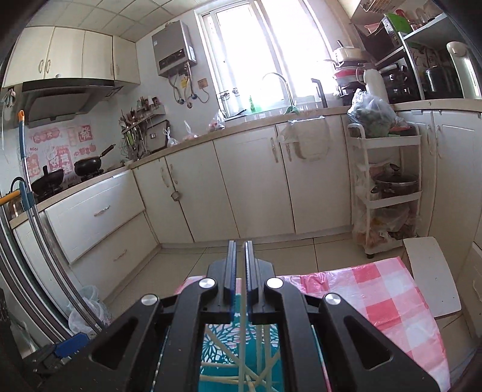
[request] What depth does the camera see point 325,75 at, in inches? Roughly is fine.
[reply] 46 inches.
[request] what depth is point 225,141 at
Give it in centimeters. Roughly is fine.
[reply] I'd say 101 centimeters.
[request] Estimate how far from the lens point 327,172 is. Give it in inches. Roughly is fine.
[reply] It's 36 inches away.
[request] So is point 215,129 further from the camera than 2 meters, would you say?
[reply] no
